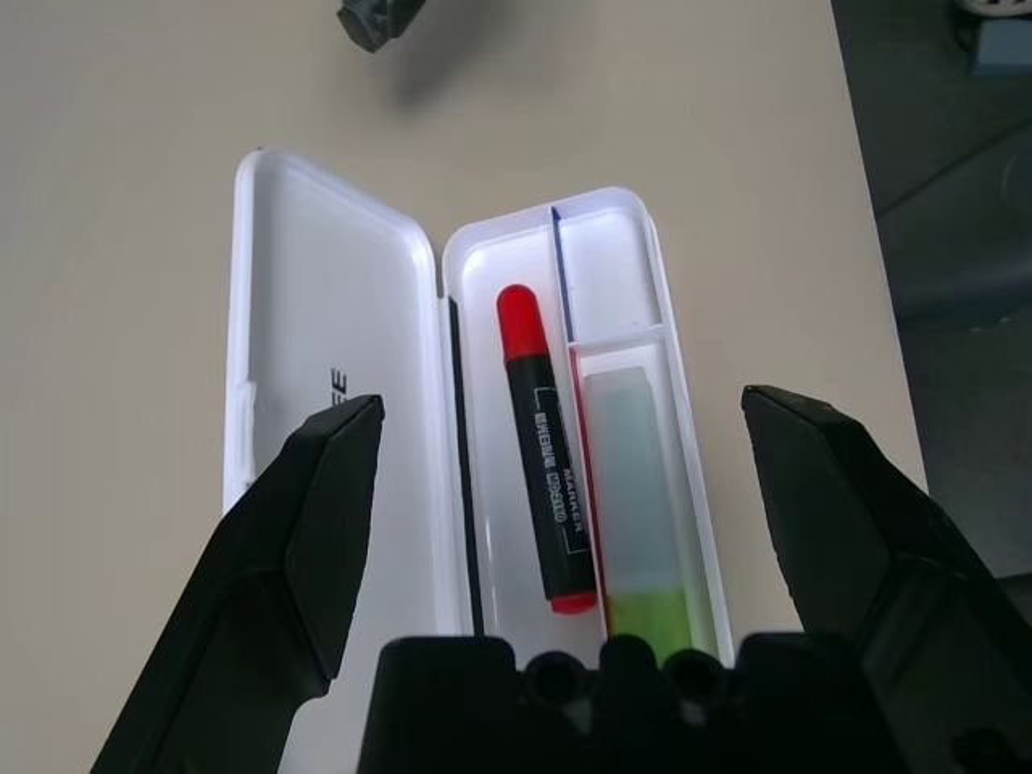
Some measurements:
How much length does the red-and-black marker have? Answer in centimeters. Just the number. 12.4
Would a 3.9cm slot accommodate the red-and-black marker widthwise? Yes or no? yes
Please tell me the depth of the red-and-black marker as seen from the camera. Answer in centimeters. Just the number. 21.8
